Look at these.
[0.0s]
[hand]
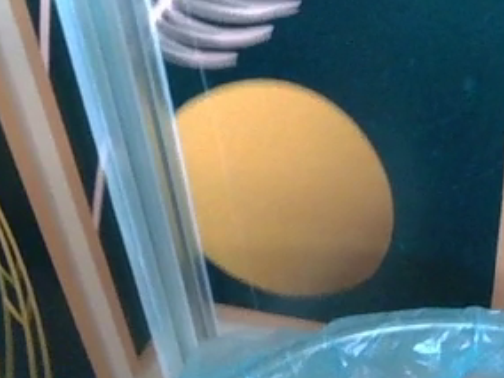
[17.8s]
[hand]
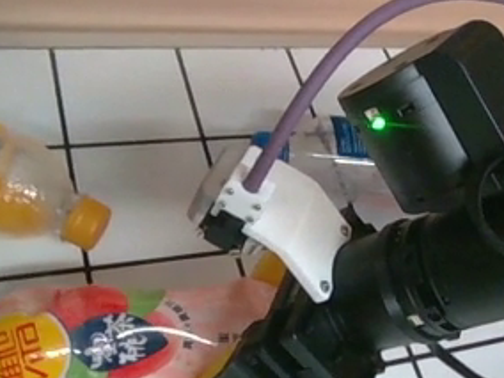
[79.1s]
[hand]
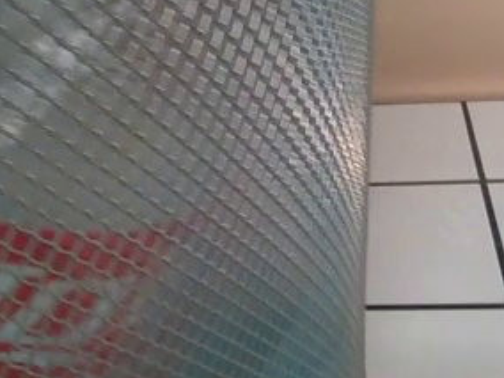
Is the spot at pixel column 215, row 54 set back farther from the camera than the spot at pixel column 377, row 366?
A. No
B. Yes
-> A.
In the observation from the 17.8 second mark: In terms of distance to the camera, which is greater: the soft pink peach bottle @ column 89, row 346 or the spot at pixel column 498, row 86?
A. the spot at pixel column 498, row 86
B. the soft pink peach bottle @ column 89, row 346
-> B.
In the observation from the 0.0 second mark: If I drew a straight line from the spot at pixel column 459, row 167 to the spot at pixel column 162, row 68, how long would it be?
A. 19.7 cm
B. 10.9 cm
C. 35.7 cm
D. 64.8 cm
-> A.
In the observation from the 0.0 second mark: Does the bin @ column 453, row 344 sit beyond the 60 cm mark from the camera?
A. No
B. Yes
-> A.
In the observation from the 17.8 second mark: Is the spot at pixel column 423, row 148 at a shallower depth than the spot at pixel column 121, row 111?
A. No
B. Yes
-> B.
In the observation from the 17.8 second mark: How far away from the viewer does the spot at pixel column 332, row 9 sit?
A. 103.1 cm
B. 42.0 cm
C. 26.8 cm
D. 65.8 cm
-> D.
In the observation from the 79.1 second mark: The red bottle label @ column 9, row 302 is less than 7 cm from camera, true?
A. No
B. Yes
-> A.
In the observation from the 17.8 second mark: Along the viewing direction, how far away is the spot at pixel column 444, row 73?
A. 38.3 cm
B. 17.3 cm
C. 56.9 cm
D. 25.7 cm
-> D.
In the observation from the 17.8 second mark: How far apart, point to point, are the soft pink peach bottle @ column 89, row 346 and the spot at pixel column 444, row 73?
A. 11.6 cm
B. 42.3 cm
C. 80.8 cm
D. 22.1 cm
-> D.
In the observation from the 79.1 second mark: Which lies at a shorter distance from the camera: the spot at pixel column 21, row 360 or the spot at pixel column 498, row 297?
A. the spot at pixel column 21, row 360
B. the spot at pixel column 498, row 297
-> A.
